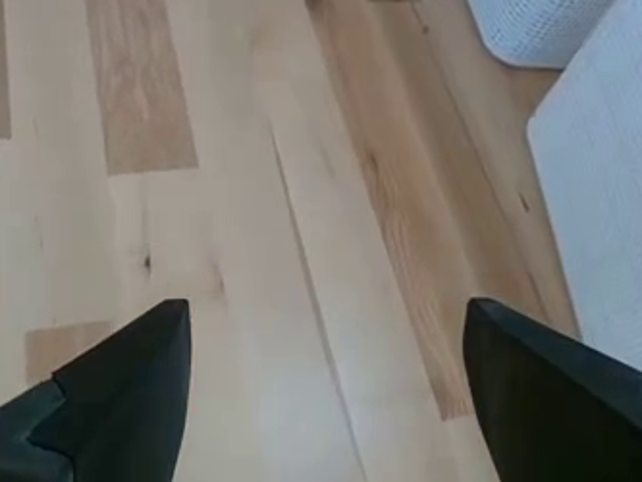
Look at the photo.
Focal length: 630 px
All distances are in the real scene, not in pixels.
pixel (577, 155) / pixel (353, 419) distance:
185 millimeters.
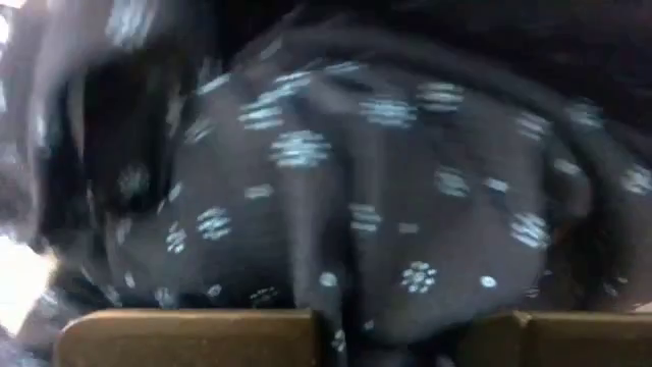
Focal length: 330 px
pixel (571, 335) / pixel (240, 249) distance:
55 millimeters.
